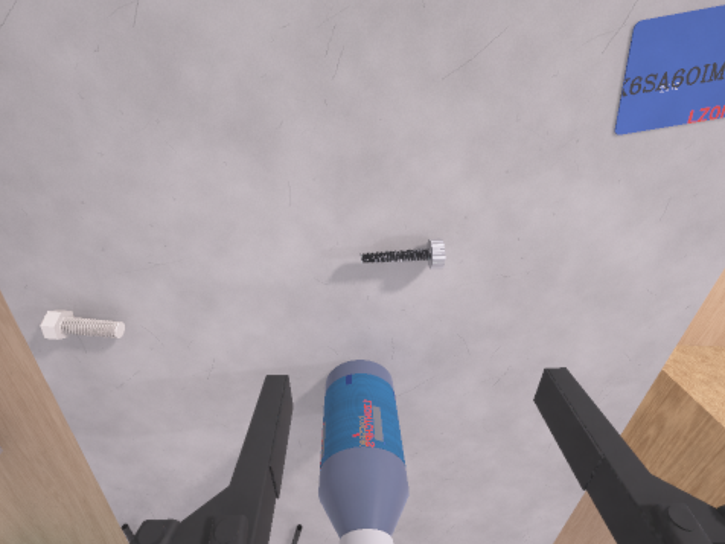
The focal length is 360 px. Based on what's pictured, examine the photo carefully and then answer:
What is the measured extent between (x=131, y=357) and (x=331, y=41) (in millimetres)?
261

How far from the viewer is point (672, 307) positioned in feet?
0.89

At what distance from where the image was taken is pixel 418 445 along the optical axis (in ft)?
1.11

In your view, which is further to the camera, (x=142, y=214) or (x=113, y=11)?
(x=142, y=214)

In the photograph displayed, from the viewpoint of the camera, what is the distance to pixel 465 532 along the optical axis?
1.363ft

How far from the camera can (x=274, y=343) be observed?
27.3 centimetres

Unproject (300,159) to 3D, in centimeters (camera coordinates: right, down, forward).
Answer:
(-3.6, -6.5, 21.0)

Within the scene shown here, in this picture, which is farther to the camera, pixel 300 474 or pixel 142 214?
pixel 300 474

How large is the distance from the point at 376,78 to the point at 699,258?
0.25m

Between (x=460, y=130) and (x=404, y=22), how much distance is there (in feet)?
0.20

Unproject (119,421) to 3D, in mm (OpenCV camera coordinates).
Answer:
(-213, 131, 307)

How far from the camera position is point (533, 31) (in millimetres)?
186

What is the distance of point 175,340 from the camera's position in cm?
26.8

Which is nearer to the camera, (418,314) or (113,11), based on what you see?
(113,11)

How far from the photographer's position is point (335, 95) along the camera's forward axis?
19.5cm

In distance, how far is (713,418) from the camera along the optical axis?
94.4 cm

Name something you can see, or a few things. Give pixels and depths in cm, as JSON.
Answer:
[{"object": "bottle", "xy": [363, 465], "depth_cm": 20.6}, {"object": "bolt", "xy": [431, 255], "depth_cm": 22.6}, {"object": "card", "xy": [683, 69], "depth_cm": 19.6}]

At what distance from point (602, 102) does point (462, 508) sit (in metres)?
0.40
